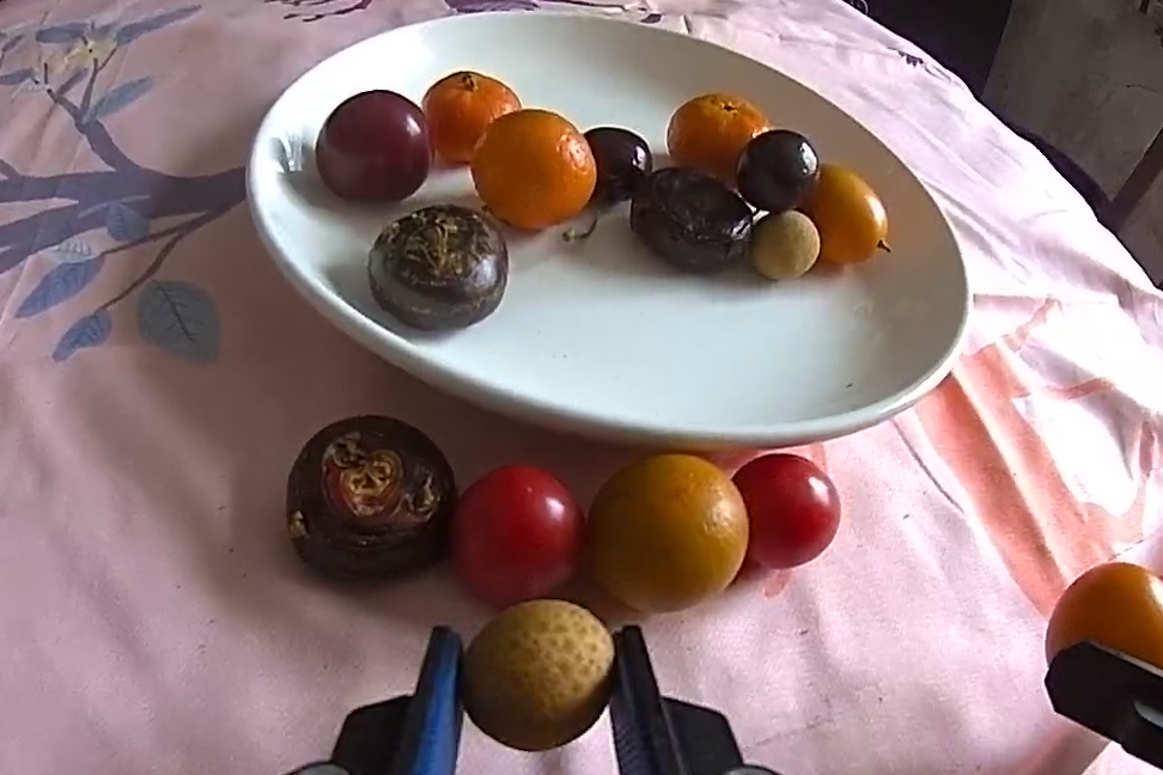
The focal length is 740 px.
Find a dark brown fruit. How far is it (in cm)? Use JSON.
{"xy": [370, 511], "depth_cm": 15.8}
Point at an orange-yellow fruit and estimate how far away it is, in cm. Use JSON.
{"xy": [668, 530], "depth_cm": 15.1}
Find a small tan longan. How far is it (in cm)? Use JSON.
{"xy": [539, 676], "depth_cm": 10.8}
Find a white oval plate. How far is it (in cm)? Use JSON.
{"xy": [652, 368], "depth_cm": 21.2}
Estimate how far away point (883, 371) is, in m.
0.210
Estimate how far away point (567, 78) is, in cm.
30.4
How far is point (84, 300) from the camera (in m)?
0.208
